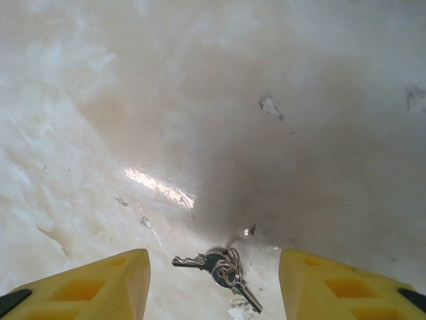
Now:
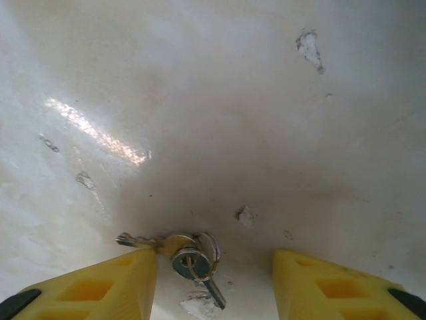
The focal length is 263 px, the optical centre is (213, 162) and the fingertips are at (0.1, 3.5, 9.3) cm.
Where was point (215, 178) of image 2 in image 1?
[229, 207]
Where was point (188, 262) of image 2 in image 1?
[223, 273]
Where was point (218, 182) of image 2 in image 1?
[232, 209]
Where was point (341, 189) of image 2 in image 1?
[325, 199]
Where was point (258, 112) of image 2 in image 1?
[246, 154]
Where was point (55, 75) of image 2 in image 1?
[120, 158]
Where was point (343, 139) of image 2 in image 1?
[313, 161]
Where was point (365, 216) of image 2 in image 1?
[353, 217]
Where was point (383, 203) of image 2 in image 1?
[364, 204]
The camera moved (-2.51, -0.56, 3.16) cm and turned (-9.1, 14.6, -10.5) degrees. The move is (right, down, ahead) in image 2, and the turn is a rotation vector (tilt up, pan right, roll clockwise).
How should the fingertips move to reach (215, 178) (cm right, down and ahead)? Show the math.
In image 1: (229, 207)
Lens distortion: small
Corrected for the turn = (229, 207) rotated by (9.1, -14.6, 10.5) degrees = (157, 161)
Shift in x = 157 − 215 = -58 px
Pixels from centre = 157 − 213 = -56 px
Depth = (focal length × move right − pixels from centre × move ahead) ÷ shift = (263 × (-2.51) − (-56) × 3.16) ÷ (-58) = (-660.13 − (-176.96)) ÷ (-58) = -483.17 ÷ (-58) = 8.3 cm
Right of the camera = (x − centre x) × depth ÷ focal length = (215 − 213) × 8.3 ÷ 263 = 0.1 cm
Down from the camera = (y − centre y) × depth ÷ focal length = (178 − 162) × 8.3 ÷ 263 = 0.5 cm
From the fingertips = (right, down, depth) − fingertips = (0.1, 0.5, 8.3) − (0.1, 3.5, 9.3) = (0.0, -3.0, -1.0) cm
Between the fingers? no
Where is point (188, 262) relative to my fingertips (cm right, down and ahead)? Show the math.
In image 1: (223, 273)
Lens distortion: small
Corrected for the turn = (223, 273) rotated by (9.1, -14.6, 10.5) degrees = (140, 223)
Shift in x = 140 − 188 = -48 px
Pixels from centre = 140 − 213 = -73 px
Depth = (focal length × move right − pixels from centre × move ahead) ÷ shift = (263 × (-2.51) − (-73) × 3.16) ÷ (-48) = (-660.13 − (-230.68)) ÷ (-48) = -429.45 ÷ (-48) = 8.9 cm
Right of the camera = (x − centre x) × depth ÷ focal length = (188 − 213) × 8.9 ÷ 263 = -0.8 cm
Down from the camera = (y − centre y) × depth ÷ focal length = (262 − 162) × 8.9 ÷ 263 = 3.4 cm
From the fingertips = (right, down, depth) − fingertips = (-0.8, 3.4, 8.9) − (0.1, 3.5, 9.3) = (-0.9, -0.1, -0.4) cm
Between the fingers? yes
